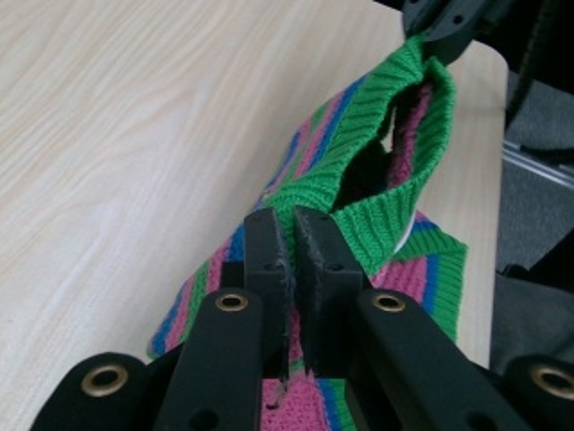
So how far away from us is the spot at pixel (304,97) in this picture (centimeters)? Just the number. 30.4
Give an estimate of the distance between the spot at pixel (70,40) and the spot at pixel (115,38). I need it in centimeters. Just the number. 3.3
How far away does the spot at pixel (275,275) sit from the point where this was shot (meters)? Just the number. 0.073
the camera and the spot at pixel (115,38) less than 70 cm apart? yes
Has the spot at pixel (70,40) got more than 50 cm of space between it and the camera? no
